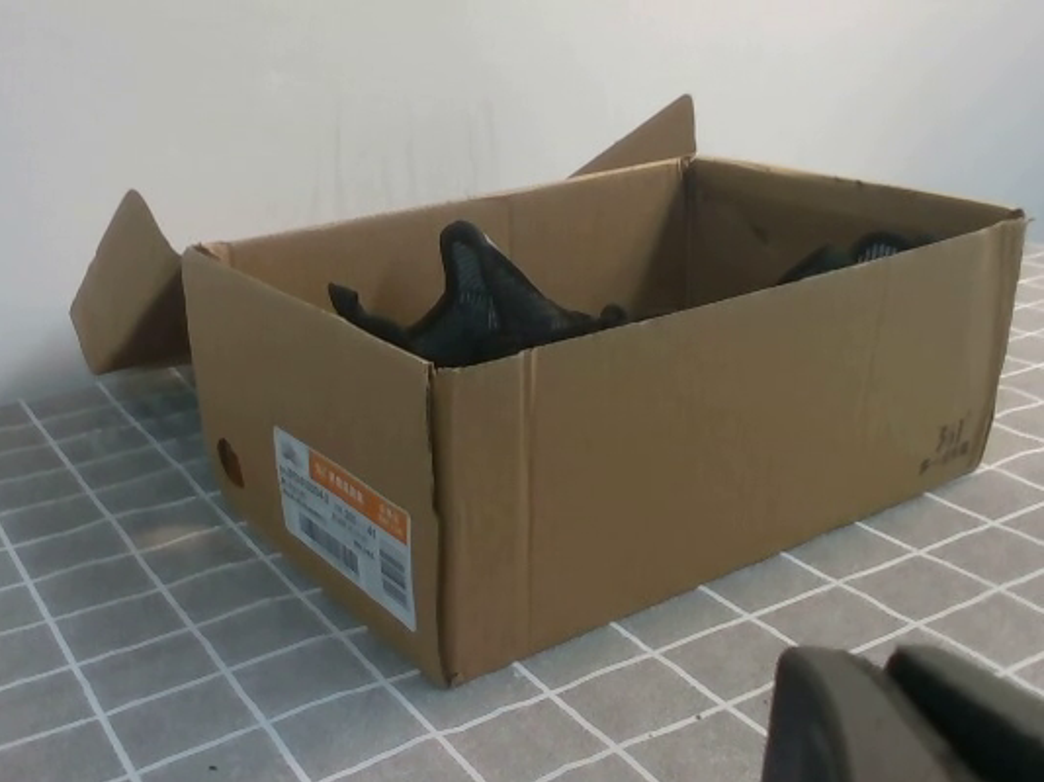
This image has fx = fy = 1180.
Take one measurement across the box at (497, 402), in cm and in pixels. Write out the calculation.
Actual span ≈ 37.3 cm
Opposite edges: (212, 452), (1010, 314)
Span in the image = √((1010 − 212)² + (452 − 314)²) = 810 px
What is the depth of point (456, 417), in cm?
39.7
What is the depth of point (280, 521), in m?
0.529
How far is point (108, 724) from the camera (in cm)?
43.2
